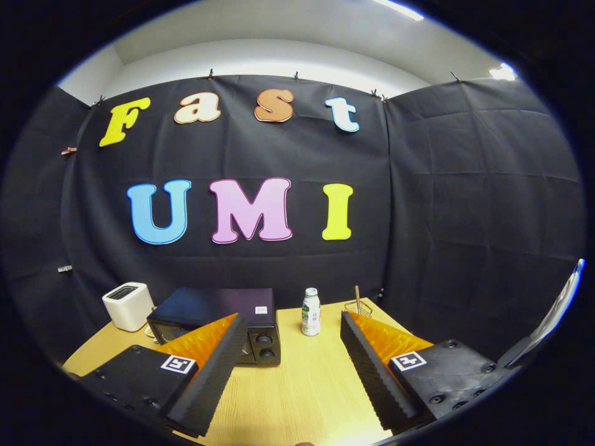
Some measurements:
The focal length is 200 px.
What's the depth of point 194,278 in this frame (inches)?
34.4 in
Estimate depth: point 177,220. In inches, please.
33.5 in
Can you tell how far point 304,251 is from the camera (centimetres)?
102.6 cm
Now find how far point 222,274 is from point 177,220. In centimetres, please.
37.6 cm
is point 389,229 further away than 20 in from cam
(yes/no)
Yes
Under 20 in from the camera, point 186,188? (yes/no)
No
